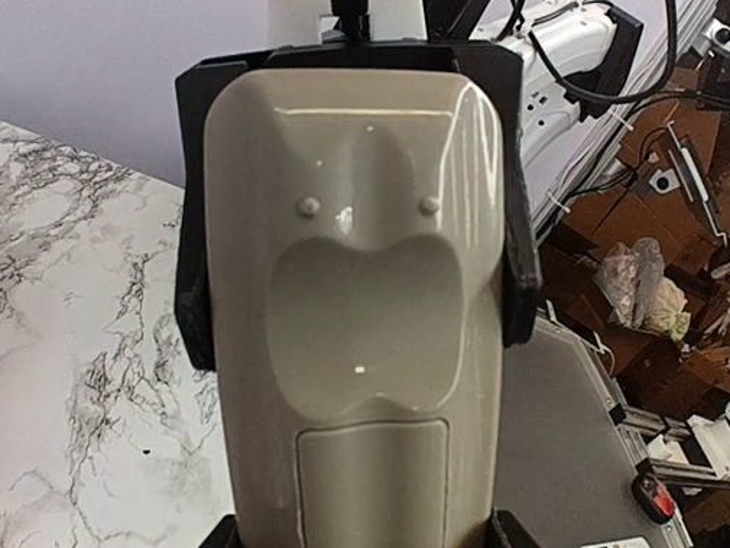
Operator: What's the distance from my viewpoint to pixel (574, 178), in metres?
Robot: 0.675 metres or so.
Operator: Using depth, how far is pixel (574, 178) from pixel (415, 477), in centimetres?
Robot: It comes to 69.8 centimetres.
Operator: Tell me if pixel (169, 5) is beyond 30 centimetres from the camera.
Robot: Yes
